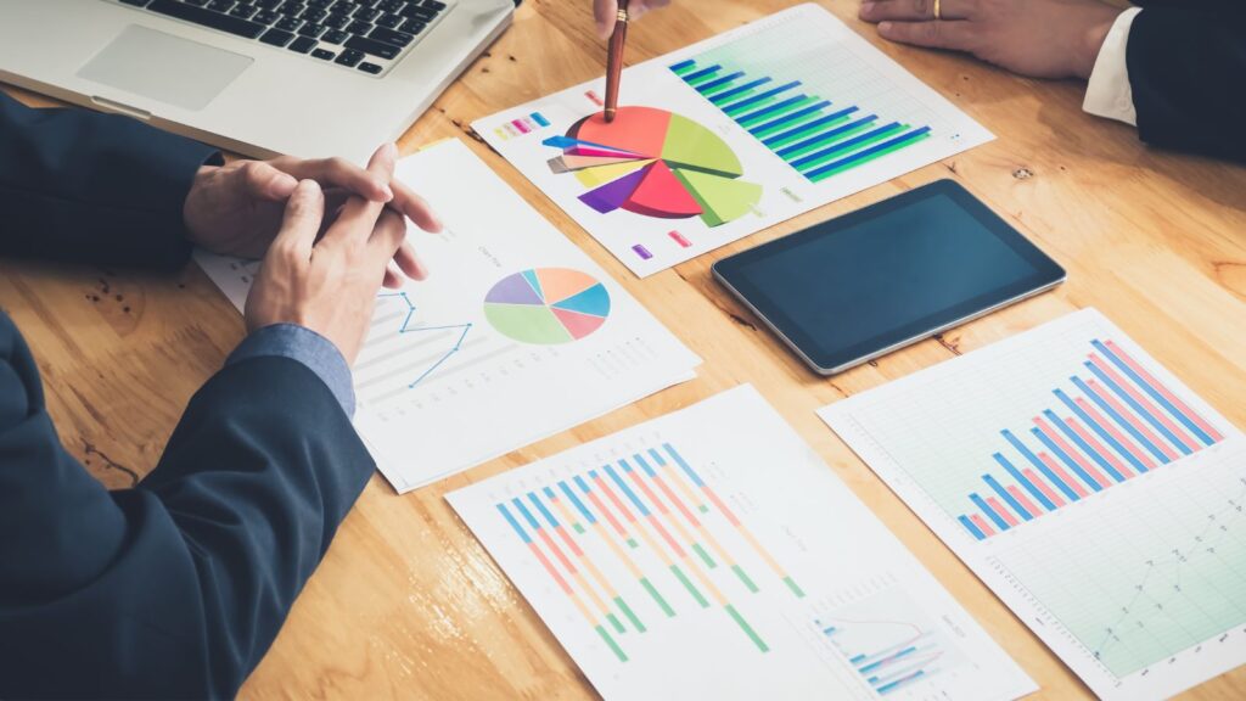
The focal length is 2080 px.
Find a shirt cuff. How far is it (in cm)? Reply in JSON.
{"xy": [304, 354], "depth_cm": 113.1}
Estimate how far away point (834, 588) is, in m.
1.093
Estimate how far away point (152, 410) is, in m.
1.156
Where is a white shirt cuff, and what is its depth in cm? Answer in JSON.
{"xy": [1112, 76], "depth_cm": 141.1}
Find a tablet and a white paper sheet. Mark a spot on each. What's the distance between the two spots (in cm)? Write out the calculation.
Tablet: pixel (886, 274), depth ≈ 126.3 cm
White paper sheet: pixel (727, 570), depth ≈ 109.8 cm
Offset across the image ≈ 19.3 cm
Depth offset = 126.3 - 109.8 = 16.5 cm
Straight-line distance = sqrt(offset across the image^2 + depth offset^2) = sqrt(19.3^2 + 16.5^2) = 25.4 cm
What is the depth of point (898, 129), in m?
1.401
